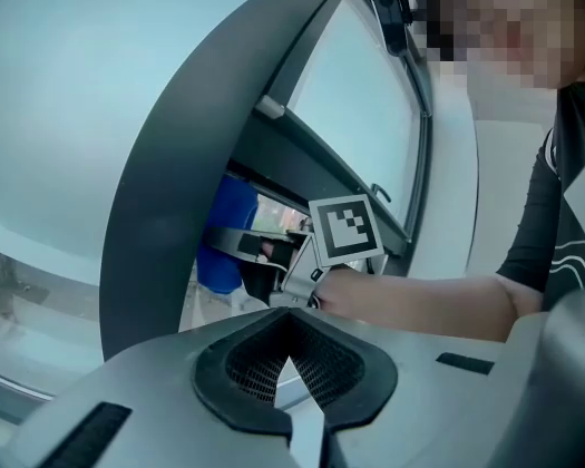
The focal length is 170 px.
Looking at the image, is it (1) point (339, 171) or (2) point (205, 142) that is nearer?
(2) point (205, 142)

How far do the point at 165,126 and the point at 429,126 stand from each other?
4.191ft

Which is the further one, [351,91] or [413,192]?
[413,192]

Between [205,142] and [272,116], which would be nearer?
[205,142]

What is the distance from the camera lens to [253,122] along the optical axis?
189 millimetres

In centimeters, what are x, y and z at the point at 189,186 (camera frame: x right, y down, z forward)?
(-8.5, -3.9, 12.3)

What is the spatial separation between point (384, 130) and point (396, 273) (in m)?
0.654

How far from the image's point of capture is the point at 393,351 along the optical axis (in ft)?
0.193

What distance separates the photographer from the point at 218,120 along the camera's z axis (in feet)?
0.403

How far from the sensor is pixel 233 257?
18.6 centimetres

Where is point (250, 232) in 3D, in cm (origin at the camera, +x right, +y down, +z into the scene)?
(-4.4, -0.2, 17.2)

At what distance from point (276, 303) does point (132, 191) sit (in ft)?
0.547

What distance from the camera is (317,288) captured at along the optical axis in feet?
0.545

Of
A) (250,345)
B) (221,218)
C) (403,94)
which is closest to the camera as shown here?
(250,345)

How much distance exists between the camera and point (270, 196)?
31.4 cm

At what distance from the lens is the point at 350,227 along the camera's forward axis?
0.506 ft

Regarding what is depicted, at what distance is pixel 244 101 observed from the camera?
131 mm

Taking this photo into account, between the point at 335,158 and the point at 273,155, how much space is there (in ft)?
0.385

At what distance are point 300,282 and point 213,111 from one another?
17.2 cm

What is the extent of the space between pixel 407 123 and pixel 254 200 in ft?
3.177

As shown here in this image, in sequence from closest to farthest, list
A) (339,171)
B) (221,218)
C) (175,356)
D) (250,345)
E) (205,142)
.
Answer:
(175,356)
(250,345)
(205,142)
(221,218)
(339,171)

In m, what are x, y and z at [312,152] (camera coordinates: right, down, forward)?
(0.034, -0.134, 0.257)

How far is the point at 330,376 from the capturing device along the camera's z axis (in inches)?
2.82
